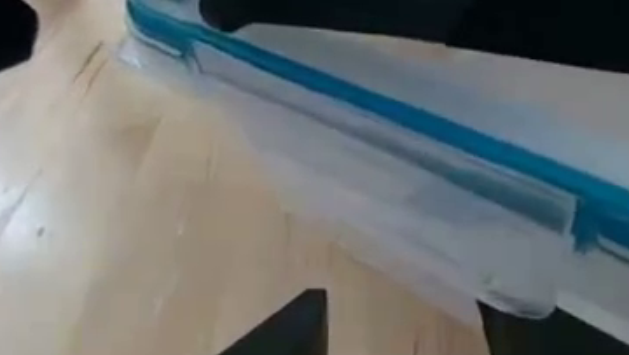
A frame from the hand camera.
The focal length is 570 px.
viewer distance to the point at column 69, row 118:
30 cm
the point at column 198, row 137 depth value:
26 cm
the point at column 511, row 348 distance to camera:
9 cm
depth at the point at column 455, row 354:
15 cm
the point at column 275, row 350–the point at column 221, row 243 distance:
13 cm
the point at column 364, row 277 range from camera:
18 cm
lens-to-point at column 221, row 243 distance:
21 cm
